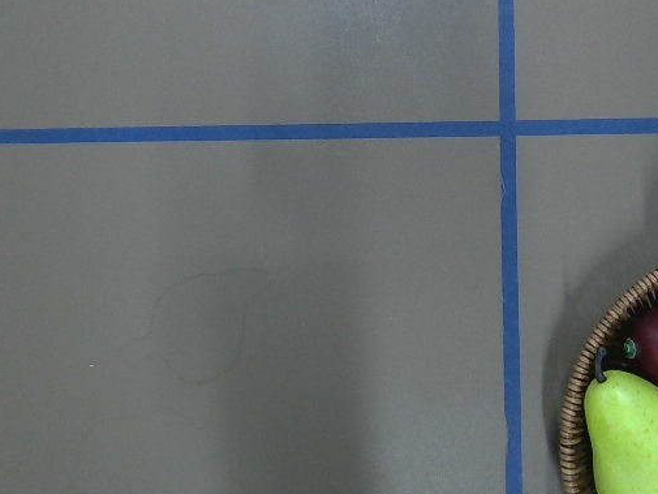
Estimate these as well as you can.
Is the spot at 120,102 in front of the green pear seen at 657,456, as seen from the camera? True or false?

False

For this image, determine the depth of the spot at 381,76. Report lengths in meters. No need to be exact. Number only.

0.38

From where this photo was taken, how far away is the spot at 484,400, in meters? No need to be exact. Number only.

0.37

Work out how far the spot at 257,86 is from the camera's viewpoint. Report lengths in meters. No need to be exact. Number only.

0.39

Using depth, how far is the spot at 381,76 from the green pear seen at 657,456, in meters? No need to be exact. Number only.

0.26

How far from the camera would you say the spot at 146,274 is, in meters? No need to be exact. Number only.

0.40

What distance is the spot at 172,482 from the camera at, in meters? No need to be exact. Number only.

0.39

